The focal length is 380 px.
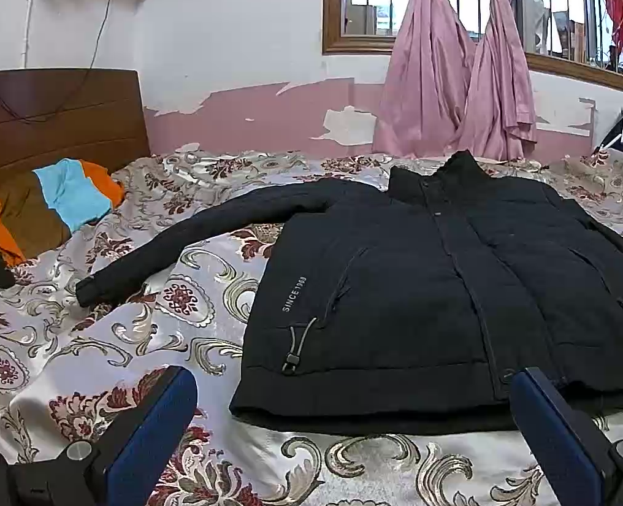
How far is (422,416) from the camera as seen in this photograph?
0.282m

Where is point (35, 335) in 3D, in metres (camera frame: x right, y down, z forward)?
(-0.398, 0.113, 0.425)

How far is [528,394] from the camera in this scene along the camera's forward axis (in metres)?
0.087

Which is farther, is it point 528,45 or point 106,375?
point 528,45

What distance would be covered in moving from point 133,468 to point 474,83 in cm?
162.5

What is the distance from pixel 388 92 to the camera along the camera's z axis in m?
1.454

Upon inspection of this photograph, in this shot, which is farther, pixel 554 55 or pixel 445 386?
pixel 554 55

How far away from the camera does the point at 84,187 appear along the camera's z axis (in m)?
0.980

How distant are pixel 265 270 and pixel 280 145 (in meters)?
1.283

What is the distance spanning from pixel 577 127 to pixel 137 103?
6.594 ft

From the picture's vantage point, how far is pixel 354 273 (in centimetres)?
41.5

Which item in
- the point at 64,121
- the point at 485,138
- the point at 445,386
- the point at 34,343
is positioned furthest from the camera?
the point at 485,138

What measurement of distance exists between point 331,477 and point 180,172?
51.04 inches

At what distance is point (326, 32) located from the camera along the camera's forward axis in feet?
4.628

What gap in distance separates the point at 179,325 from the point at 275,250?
16.1 centimetres

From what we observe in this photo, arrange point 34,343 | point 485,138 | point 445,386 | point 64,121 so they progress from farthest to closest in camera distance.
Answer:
1. point 485,138
2. point 64,121
3. point 34,343
4. point 445,386

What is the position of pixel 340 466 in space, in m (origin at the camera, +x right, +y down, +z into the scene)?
(0.018, 0.166, 0.260)

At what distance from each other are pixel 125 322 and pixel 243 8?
156.2 cm

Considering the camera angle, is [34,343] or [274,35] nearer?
[34,343]

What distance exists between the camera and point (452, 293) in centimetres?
35.8

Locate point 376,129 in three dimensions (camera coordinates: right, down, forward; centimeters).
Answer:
(26.9, -52.8, 153.2)

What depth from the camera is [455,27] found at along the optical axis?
1.284 m

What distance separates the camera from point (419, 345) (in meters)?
0.316
